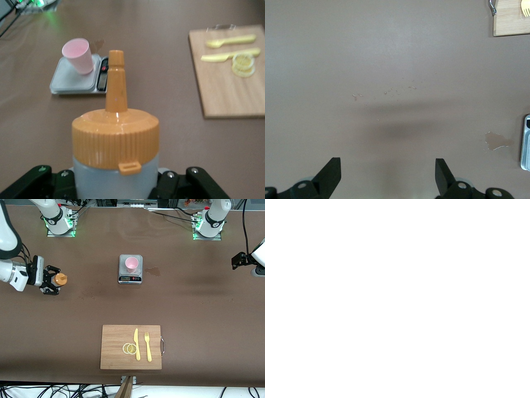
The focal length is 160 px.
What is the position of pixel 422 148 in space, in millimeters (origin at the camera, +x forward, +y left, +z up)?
(574, -86, -169)

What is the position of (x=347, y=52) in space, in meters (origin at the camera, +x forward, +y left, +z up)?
(0.518, 0.166, 0.158)

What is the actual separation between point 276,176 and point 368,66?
0.56 meters

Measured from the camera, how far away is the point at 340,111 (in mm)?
559

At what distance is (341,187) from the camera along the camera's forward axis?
0.62m

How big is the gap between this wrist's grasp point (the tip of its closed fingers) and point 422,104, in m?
0.39

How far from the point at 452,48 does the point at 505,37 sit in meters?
0.16

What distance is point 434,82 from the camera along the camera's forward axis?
0.53m

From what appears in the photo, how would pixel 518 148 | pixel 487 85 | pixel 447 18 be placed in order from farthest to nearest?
1. pixel 518 148
2. pixel 487 85
3. pixel 447 18

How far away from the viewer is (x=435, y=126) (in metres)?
0.56

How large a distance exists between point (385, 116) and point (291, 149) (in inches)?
14.90

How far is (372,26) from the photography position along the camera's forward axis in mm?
500

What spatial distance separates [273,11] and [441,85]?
0.58 metres

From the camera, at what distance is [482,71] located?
513mm

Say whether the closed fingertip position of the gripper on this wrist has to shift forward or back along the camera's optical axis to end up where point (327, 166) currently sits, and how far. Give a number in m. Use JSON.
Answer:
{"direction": "back", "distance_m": 0.033}

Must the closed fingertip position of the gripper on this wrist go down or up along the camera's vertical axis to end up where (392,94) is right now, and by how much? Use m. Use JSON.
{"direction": "up", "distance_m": 0.086}

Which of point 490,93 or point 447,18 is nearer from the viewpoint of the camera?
point 447,18

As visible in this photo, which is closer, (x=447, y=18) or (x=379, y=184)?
(x=447, y=18)

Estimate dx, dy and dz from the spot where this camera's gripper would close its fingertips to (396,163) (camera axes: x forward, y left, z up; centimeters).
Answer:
(42.5, -0.2, -16.5)

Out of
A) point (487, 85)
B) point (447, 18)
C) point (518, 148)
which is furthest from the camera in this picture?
point (518, 148)

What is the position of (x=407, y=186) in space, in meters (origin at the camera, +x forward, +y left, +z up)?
(0.607, -0.034, -0.325)

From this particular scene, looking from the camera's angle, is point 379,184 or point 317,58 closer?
point 317,58

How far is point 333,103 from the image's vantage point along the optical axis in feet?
1.82

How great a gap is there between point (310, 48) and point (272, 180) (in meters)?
0.53

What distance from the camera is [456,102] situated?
53.7cm

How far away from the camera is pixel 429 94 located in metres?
0.54

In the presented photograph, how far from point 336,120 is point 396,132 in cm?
21.5
